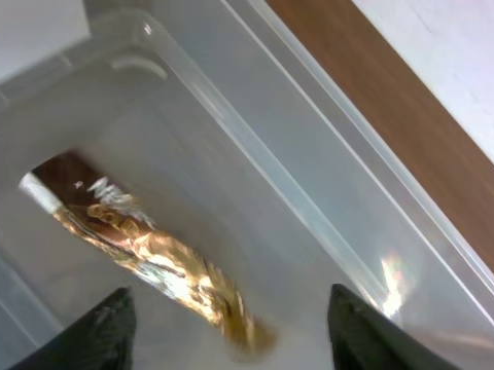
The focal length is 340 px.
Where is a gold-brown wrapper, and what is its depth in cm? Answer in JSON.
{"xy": [141, 247], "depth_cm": 19.3}
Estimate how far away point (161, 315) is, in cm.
21.2
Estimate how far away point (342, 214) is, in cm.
22.5
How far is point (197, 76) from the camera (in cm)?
25.6
